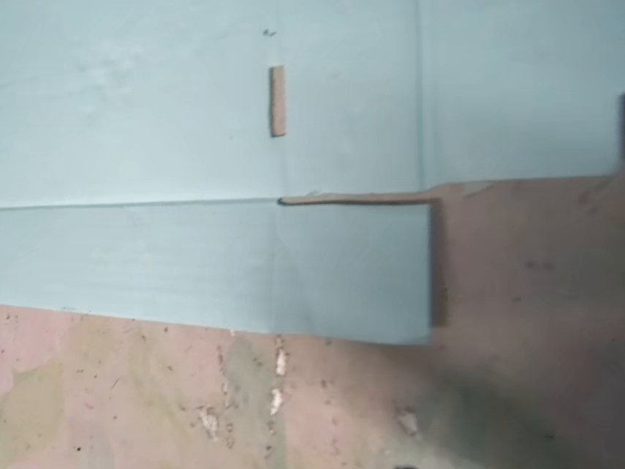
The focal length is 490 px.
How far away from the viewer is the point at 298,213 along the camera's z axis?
0.151 meters

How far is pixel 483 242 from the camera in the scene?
0.443ft

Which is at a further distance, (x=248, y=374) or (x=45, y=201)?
(x=45, y=201)

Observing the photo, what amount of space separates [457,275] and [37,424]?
0.588 feet

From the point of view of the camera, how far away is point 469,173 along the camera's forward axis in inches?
5.31

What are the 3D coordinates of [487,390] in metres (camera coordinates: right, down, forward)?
(0.043, 0.037, 0.138)

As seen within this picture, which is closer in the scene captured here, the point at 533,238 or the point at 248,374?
the point at 533,238

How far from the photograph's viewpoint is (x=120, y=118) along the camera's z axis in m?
0.173

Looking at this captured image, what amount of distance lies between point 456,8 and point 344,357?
94mm

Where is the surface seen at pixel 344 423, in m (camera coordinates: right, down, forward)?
(0.008, 0.052, 0.151)

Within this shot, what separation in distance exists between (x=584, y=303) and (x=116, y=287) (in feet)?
0.478

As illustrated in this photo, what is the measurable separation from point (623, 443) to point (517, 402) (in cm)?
2.2

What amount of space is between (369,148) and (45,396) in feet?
0.537

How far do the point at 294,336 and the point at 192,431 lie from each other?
0.052m

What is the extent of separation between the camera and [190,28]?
0.527 feet

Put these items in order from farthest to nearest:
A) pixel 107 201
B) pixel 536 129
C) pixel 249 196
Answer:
pixel 107 201 > pixel 249 196 > pixel 536 129

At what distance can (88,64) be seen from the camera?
177 millimetres

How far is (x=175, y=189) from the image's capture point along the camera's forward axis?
0.166 meters

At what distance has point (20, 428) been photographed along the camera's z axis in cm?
20.3

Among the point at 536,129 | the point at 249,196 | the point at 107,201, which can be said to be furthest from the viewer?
the point at 107,201

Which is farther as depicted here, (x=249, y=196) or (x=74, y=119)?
(x=74, y=119)

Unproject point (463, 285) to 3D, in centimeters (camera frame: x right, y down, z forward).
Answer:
(3.8, 1.2, 13.8)

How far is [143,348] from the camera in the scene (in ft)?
0.577
